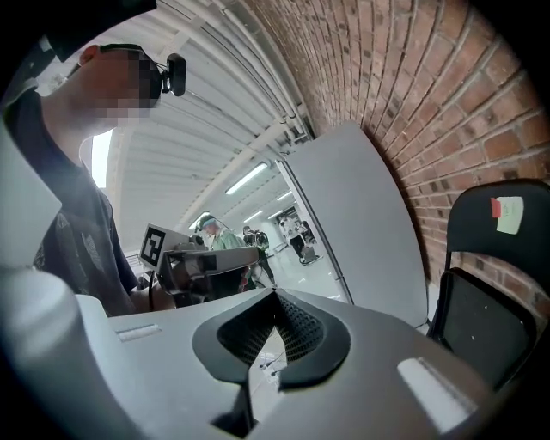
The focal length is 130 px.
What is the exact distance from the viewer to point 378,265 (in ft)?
1.985

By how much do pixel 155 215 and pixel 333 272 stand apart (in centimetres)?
366.4

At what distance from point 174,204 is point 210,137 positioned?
6.255 ft

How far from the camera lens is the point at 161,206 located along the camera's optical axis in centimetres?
239.3

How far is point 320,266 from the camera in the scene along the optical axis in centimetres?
271.7

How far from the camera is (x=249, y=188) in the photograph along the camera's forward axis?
3.928 meters

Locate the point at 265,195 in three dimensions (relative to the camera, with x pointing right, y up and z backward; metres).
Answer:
(-0.319, 0.898, -4.221)

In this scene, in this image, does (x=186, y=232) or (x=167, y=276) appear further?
(x=186, y=232)

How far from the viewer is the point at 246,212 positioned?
4532 mm

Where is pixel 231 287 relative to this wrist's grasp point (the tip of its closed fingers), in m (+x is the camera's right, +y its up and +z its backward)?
(-0.065, -0.055, -0.092)

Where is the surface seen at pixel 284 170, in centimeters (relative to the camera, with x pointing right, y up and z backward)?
(6.3, 32.5, -77.4)

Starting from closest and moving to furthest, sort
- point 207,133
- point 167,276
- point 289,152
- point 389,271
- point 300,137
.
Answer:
point 167,276
point 389,271
point 207,133
point 300,137
point 289,152

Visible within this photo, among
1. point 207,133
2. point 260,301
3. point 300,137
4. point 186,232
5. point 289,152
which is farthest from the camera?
point 186,232

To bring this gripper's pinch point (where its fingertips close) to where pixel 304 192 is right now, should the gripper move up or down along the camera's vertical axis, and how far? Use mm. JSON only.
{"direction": "up", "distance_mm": 235}

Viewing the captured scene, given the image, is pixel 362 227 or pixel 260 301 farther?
pixel 362 227

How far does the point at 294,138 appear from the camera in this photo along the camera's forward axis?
7.020 feet

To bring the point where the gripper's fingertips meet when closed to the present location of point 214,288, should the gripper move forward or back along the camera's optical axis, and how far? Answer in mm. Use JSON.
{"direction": "forward", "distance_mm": 79}

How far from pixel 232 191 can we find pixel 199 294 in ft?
9.686

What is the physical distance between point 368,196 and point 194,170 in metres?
2.696

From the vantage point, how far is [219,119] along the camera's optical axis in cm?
148.0

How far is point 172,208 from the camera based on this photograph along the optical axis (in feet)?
8.799

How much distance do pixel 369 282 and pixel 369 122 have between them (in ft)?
3.043

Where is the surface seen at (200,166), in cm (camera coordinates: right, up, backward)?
(-139.7, 106.5, -214.4)

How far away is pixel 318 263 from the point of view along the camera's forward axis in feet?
9.789

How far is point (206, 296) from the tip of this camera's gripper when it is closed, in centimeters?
13.4

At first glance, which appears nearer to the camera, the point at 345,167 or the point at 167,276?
the point at 167,276

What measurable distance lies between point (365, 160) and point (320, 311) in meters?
0.803
